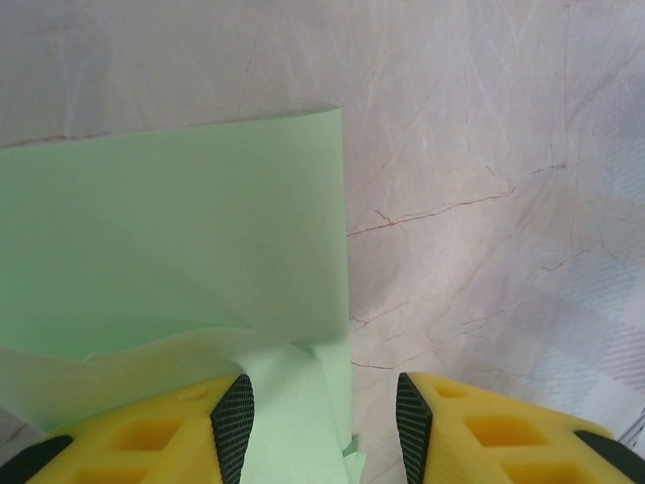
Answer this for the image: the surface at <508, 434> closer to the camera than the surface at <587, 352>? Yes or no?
Yes.
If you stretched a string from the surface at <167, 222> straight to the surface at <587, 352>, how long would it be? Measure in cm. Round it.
It comes to 30 cm.
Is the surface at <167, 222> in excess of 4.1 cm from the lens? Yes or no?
Yes.
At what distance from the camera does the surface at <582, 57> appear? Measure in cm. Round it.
Its depth is about 14 cm.
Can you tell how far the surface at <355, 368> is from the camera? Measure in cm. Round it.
I'd estimate 12 cm.
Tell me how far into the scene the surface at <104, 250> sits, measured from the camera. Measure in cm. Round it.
I'd estimate 7 cm.
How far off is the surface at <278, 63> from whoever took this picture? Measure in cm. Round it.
Maybe 7 cm.
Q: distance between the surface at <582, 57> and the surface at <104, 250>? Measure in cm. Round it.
Looks like 16 cm.
